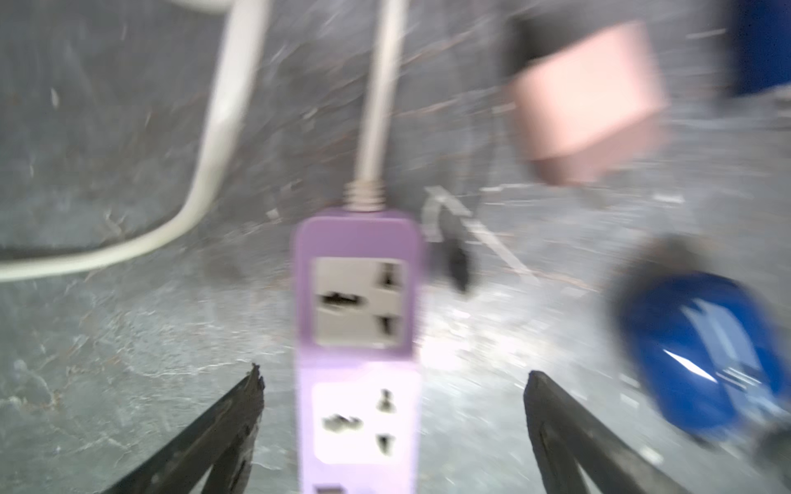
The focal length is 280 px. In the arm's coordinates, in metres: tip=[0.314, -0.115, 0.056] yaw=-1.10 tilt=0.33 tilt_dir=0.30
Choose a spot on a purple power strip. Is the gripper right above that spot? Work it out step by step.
Purple power strip: pixel (356, 299)
Spot straight below the gripper: (391, 358)
Error right in the image ≈ -0.014 m
Error up in the image ≈ 0.024 m
Image right, in the arm's axes = (cos(yaw), sin(yaw)) = (cos(-1.10), sin(-1.10)) = (0.454, -0.891)
Image up, in the arm's axes = (-sin(yaw), cos(yaw)) = (0.891, 0.454)
Move = error right × image right + error up × image up = -0.014 × (0.454, -0.891) + 0.024 × (0.891, 0.454) = (0.015, 0.023) m
Goal = tip + move = (0.314, -0.115) + (0.015, 0.023) = (0.329, -0.092) m
Distance to move = √(0.015² + 0.023²) = 0.027 m
Lined up (within 0.02 m)? 0.027 ≥ 0.02, so no
